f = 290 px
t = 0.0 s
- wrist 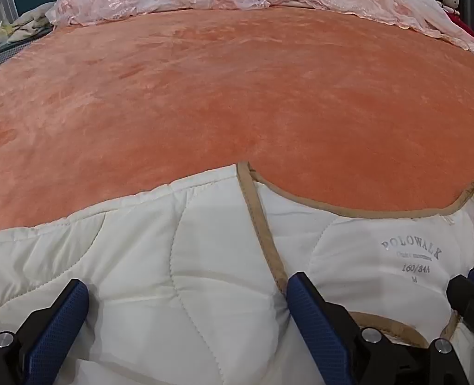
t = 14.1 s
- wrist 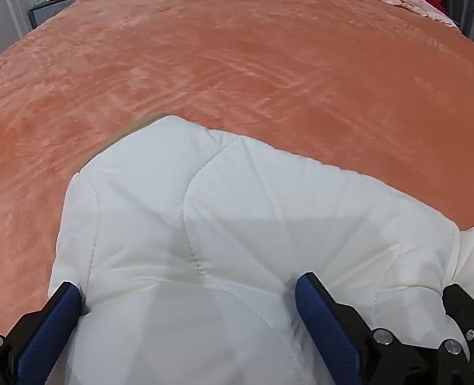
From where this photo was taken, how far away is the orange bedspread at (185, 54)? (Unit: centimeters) around 35.5 cm
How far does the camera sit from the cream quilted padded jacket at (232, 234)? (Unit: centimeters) around 11.3 cm
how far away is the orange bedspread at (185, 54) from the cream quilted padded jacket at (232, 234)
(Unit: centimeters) around 32.5 cm
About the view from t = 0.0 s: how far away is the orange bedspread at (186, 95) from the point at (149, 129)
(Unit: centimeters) around 6.0 cm
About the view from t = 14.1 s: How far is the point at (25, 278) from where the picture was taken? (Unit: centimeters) around 14.2 cm
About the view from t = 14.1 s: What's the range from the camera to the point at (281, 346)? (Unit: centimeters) around 9.0 cm
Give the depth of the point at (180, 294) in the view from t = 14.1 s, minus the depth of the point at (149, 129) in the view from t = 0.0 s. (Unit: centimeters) -10.6 cm
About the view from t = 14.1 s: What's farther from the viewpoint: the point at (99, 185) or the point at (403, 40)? the point at (403, 40)
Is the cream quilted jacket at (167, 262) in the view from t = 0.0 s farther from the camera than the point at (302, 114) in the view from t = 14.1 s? no
